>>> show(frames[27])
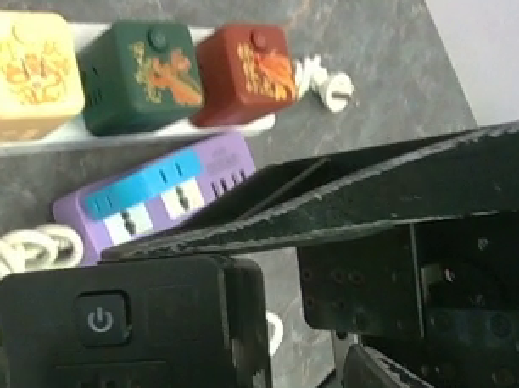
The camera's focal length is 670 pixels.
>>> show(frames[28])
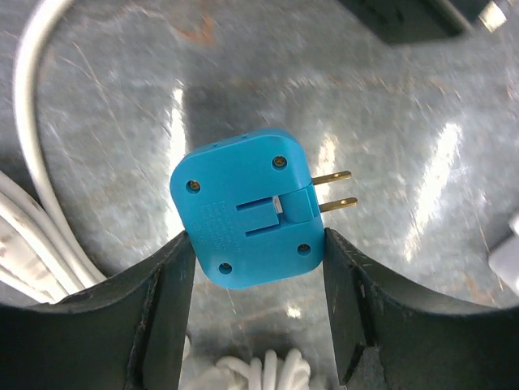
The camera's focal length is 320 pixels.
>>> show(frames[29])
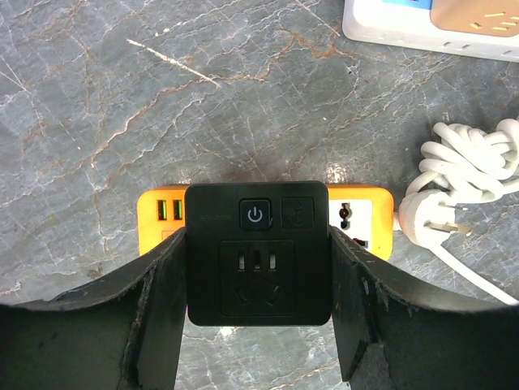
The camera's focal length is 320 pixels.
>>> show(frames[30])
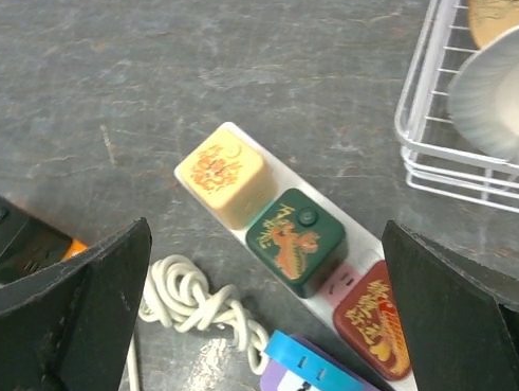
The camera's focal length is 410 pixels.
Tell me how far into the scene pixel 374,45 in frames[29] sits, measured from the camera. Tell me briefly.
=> Its depth is about 21.8 cm.
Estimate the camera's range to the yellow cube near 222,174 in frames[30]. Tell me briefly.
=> 32.4 cm or so.
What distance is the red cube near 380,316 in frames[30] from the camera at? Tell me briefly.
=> Maybe 25.7 cm.
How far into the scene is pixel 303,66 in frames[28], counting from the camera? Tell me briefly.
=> Pixel 303,66 in frames[28] sits about 15.9 cm away.
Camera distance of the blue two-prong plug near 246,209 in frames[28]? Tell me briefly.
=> I'd say 12.9 cm.
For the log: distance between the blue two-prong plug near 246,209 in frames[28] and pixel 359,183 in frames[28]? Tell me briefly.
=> Just about 8.6 cm.
